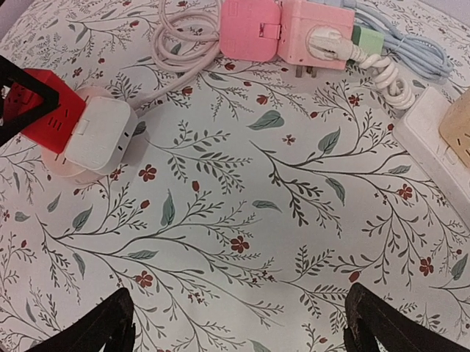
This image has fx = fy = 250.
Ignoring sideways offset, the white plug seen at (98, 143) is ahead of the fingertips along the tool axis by 4.6 inches.
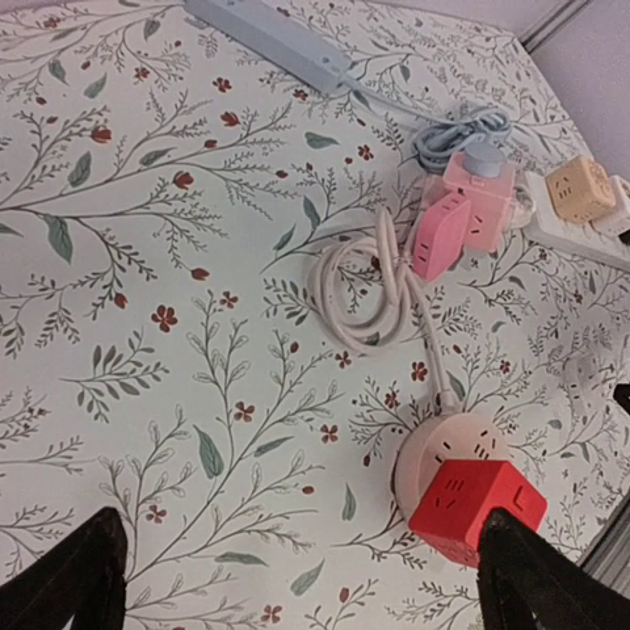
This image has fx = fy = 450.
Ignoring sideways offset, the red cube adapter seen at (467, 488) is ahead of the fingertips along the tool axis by 4.7 inches.
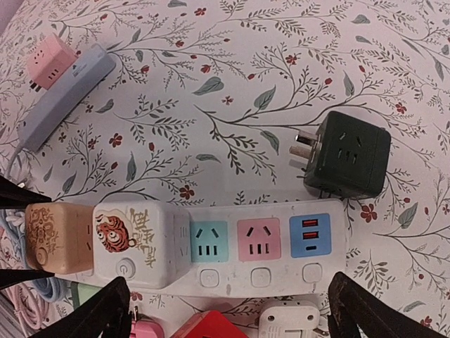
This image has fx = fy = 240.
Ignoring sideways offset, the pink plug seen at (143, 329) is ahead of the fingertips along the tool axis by 1.8 inches.
